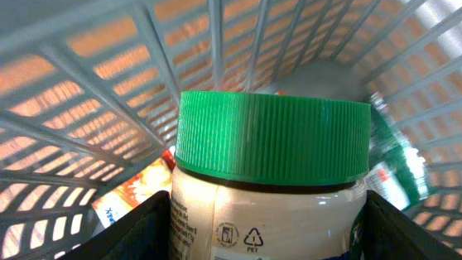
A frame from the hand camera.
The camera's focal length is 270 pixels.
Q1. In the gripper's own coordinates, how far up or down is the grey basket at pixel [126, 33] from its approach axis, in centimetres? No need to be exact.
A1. Up 5 cm.

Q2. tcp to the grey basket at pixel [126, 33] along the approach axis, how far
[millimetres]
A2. Approximately 51 mm.

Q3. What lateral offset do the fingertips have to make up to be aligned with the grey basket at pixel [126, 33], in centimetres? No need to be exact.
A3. Left 6 cm.

